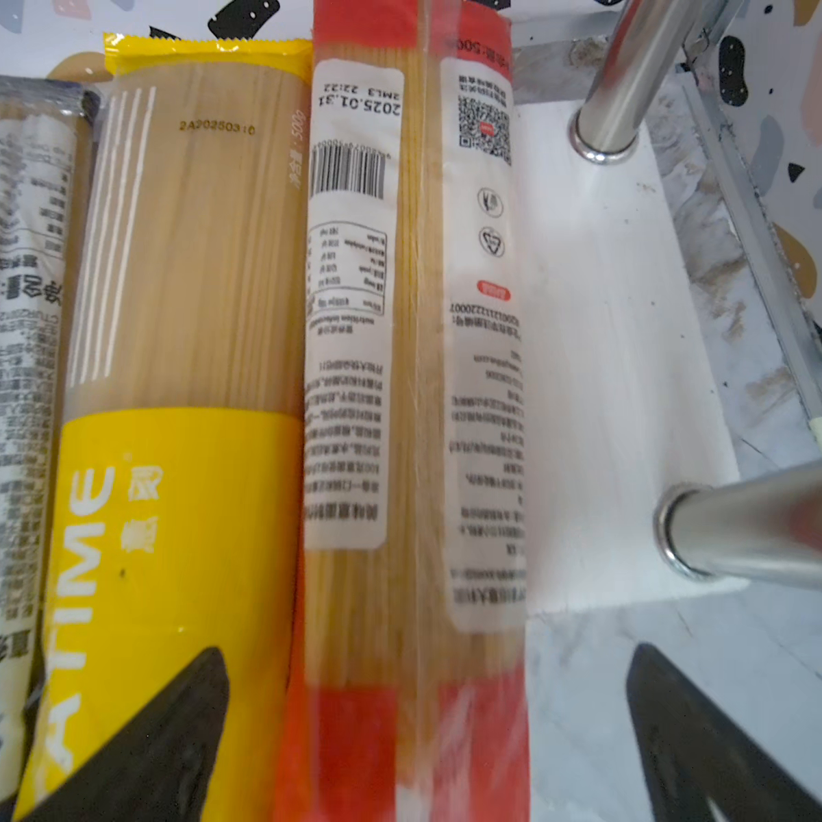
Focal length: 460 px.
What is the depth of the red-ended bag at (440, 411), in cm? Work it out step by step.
Actual size ≈ 6.6 cm
Edge pixels: (305, 411), (524, 411)
Size in pixels = 524 − 305 = 219 px
Distance = focal length × actual size / size in pixels = 460 × 6.6 / 219 = 13.9 cm
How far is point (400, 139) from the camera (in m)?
0.162
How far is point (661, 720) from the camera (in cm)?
8.2
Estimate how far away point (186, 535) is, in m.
0.126
